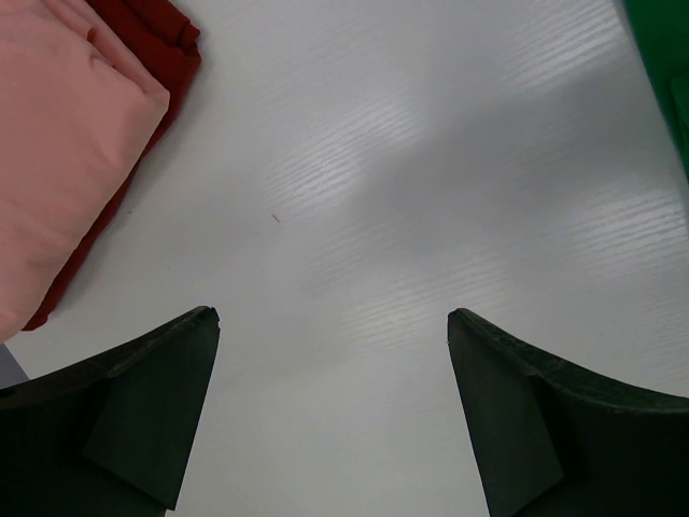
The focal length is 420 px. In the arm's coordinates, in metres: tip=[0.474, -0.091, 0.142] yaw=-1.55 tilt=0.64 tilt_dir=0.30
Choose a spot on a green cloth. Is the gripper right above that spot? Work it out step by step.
Green cloth: at (659, 22)
Where the gripper would land: (378, 236)
Offset right in the picture: about 0.135 m
Offset up in the picture: about 0.111 m
Picture right, in the arm's axes = (cos(yaw), sin(yaw)) = (cos(-1.55), sin(-1.55)) = (0.021, -1.000)
Picture up, in the arm's axes = (-sin(yaw), cos(yaw)) = (1.000, 0.021)
Move = offset right * picture right + offset up * picture up = 0.135 * (0.021, -1.000) + 0.111 * (1.000, 0.021) = (0.114, -0.133) m
New position = tip + move = (0.474, -0.091) + (0.114, -0.133) = (0.588, -0.224) m
Length of the move = sqrt(0.114^2 + (-0.133)^2) = 0.175 m
Lined up (within 0.02 m)? 0.175 >= 0.02, so no
